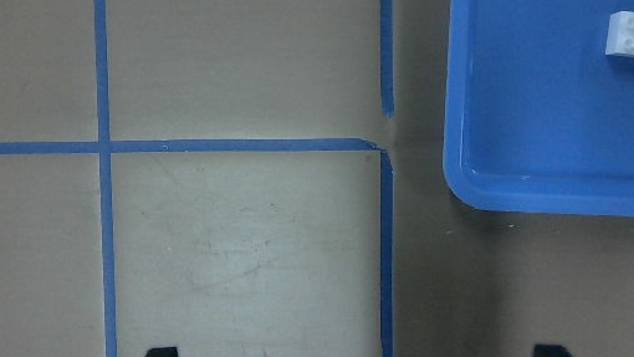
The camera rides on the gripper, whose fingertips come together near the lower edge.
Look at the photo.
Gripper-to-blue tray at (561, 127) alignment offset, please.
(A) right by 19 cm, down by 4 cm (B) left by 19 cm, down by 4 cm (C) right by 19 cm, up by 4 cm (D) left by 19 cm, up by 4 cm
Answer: C
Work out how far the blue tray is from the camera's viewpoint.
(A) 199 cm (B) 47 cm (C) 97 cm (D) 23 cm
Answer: B
